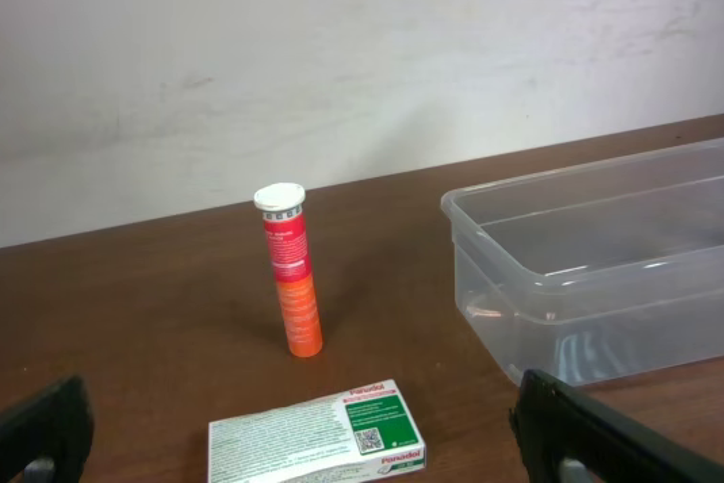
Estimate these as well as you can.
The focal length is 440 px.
<question>Does the ray from the fingers go within 2 cm of the white cap? Yes or no?</question>
<answer>No.</answer>
<question>find the forward offset of the white cap from the fingertips along the gripper's axis
Use cm.</question>
<answer>19.8 cm.</answer>
<question>How should I move, left or right, to get my gripper in line with the box near (596, 244)?</question>
<answer>Right.</answer>
<question>How far does the hand need to go straight ahead to be even with the box near (596, 244) in cm?</question>
<answer>27.1 cm.</answer>
